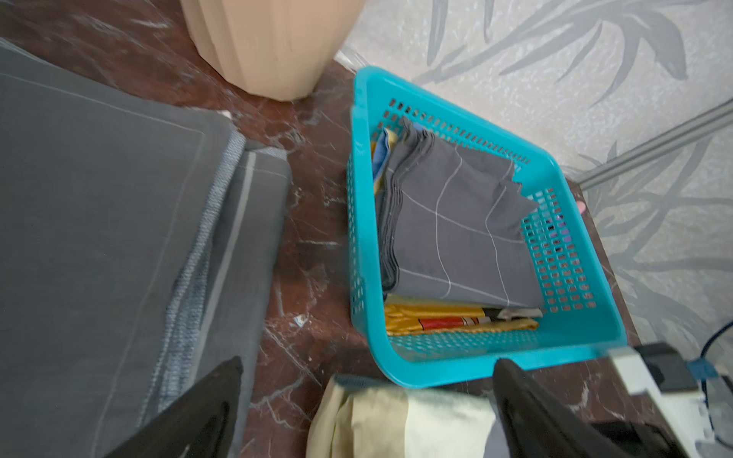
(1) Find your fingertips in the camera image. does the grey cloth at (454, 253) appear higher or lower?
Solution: higher
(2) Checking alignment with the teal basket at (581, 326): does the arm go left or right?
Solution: right
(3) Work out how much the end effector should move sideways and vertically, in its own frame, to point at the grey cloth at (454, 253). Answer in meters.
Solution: right: 0.103 m, down: 0.071 m
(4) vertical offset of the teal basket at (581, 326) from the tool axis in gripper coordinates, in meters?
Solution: down: 0.167 m
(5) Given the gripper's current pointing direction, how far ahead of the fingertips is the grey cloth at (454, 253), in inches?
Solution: around 7.4 in
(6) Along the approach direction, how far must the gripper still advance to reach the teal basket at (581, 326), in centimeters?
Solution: around 17.6 cm
